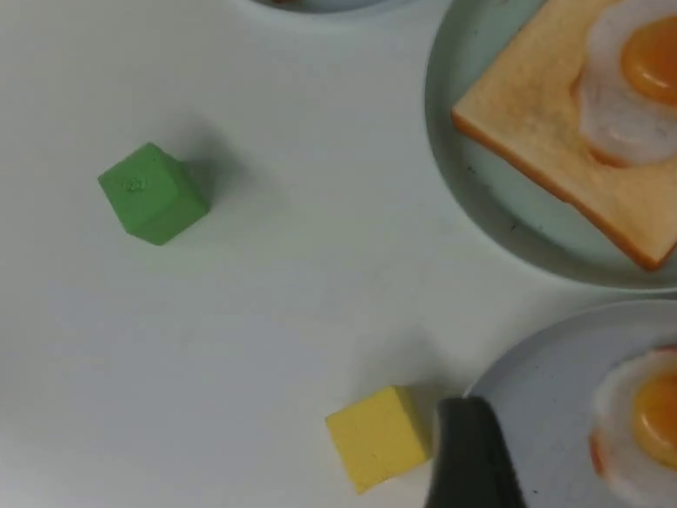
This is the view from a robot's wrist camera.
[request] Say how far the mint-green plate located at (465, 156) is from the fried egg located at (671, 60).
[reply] Somewhere around 9.6 cm.
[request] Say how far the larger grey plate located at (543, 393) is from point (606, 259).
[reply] Somewhere around 6.6 cm.
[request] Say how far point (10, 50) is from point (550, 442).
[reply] Somewhere around 37.2 cm.
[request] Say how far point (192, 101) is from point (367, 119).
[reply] Somewhere around 10.0 cm.
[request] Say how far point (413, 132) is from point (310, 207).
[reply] Somewhere around 6.4 cm.
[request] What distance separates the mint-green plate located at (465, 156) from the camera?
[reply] Somewhere near 38.4 cm.
